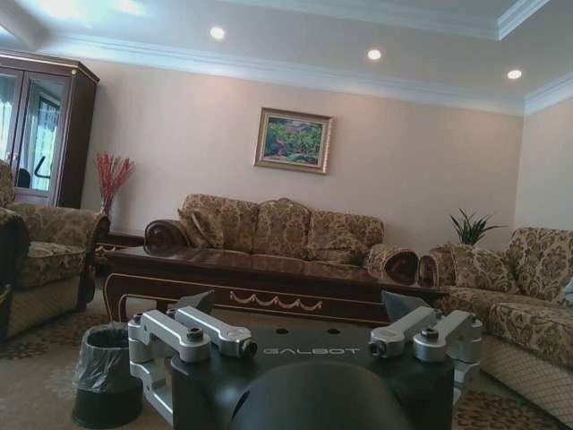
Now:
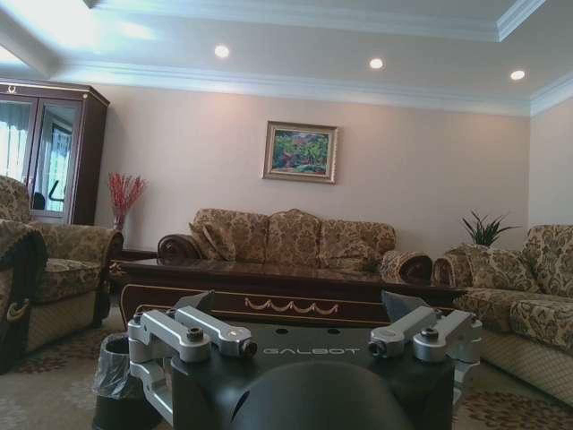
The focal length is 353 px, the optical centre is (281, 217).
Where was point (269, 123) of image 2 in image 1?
[262, 109]
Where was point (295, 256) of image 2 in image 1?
[283, 246]
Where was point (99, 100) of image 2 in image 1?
[89, 77]
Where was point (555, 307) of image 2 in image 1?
[532, 312]
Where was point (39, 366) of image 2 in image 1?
[20, 352]
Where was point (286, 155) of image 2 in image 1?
[279, 143]
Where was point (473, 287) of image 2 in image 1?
[455, 286]
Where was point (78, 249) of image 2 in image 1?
[62, 233]
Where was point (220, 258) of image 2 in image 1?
[208, 245]
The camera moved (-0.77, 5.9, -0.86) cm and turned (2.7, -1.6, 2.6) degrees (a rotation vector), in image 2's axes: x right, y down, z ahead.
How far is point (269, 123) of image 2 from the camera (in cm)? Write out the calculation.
Same point in image 1: (262, 109)
Lens distortion: small
Without the rotation = (262, 109) rotated by (-2.7, 1.6, -2.6) degrees = (268, 128)
Disparity in y = 128 - 123 = 5 px, too small to triangulate
Estimated depth ≈ 389.9 cm
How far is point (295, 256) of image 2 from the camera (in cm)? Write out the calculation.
Same point in image 1: (283, 246)
Lens distortion: small
Without the rotation = (283, 246) rotated by (-2.7, 1.6, -2.6) degrees = (295, 262)
Disparity in y = 262 - 256 = 6 px, too small to triangulate
Estimated depth ≈ 345.6 cm
